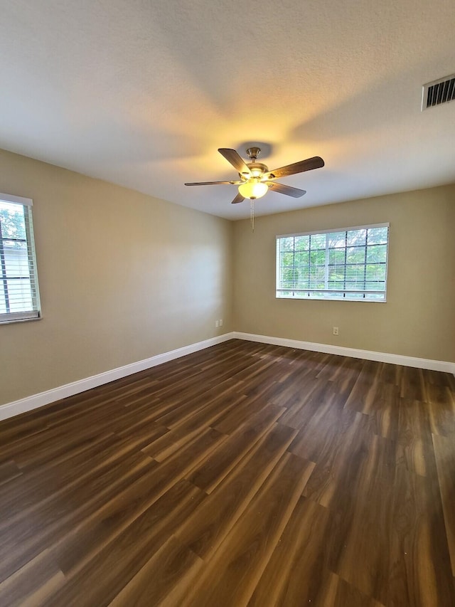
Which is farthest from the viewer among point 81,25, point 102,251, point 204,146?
point 102,251

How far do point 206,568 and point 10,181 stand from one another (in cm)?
327

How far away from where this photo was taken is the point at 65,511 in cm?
143

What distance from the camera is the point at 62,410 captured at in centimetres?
255

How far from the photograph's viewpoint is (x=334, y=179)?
9.97 feet

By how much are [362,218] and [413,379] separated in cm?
234

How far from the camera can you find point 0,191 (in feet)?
7.57

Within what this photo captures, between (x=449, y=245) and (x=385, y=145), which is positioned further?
(x=449, y=245)

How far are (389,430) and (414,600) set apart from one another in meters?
1.31

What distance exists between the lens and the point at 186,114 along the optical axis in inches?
70.9

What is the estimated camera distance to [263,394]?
280 centimetres

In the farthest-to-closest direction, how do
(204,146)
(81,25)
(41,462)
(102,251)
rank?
(102,251)
(204,146)
(41,462)
(81,25)

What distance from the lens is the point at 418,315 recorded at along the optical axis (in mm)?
3514

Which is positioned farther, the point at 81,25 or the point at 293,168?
the point at 293,168

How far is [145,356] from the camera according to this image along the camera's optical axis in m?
3.66

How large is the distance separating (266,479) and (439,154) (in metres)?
3.22

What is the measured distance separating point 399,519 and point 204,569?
1.07 m

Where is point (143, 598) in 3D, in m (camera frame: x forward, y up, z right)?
(1.03, -1.20, -0.34)

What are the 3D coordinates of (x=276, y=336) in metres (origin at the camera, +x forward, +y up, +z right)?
(4.81, -0.62, 0.93)

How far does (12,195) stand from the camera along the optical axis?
237cm

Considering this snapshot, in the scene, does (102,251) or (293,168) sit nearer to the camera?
(293,168)

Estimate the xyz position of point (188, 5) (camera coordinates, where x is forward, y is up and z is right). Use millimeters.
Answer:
(1098, 1292, -171)

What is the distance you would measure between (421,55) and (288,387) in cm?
284
